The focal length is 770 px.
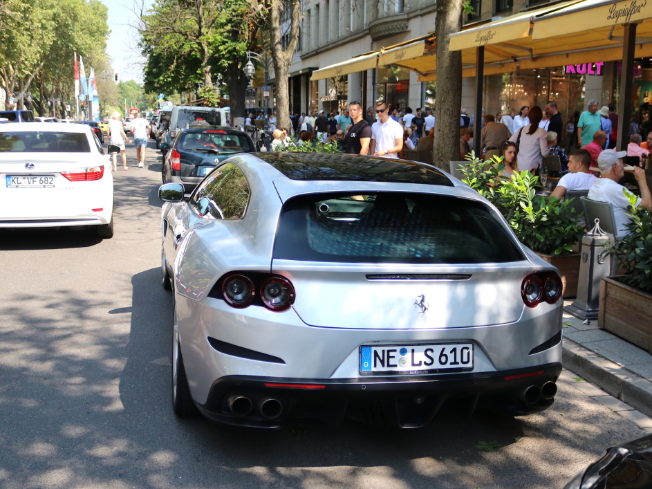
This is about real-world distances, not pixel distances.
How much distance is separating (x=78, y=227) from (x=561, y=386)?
28.8ft

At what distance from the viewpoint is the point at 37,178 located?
31.6ft

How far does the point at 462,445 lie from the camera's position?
422cm

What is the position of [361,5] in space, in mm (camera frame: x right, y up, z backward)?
(1756, 11834, -38566)

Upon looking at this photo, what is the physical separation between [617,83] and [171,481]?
18.1 m

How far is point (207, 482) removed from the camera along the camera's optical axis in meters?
3.73

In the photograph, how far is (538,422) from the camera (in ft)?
15.1

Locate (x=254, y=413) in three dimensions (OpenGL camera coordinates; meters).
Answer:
(-0.35, -0.82, -3.74)

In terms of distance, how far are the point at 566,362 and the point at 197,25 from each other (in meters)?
42.2

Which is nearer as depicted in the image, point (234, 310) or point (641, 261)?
point (234, 310)

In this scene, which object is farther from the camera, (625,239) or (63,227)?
(63,227)

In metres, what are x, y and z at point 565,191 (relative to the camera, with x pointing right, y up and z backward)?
(2.50, 0.55, -8.04)

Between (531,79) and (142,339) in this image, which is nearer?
(142,339)

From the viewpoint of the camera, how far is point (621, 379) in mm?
4979

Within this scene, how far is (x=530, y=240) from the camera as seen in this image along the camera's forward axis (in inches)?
288

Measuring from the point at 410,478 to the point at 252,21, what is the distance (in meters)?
23.7

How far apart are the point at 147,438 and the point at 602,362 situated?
3.15 meters

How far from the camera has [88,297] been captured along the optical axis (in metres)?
7.45

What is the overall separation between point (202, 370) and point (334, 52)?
137 ft

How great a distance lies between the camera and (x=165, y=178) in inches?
636

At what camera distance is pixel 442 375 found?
3658 mm

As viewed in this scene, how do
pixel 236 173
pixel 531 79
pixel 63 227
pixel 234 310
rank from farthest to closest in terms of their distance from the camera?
pixel 531 79, pixel 63 227, pixel 236 173, pixel 234 310

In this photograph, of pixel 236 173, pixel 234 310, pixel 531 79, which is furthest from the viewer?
pixel 531 79
